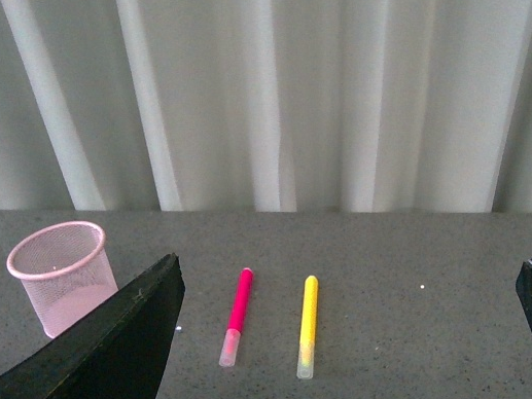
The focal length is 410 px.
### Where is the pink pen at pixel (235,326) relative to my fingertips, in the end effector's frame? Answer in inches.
left: 3.5 inches; down: 11.5 inches; forward: 8.9 inches

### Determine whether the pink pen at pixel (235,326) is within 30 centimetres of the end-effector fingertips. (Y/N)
N

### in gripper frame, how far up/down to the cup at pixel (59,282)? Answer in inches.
down: 8.4 inches

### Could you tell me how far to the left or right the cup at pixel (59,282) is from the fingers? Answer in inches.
left: 9.9 inches

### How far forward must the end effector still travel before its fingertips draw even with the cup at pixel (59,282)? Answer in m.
about 0.211 metres

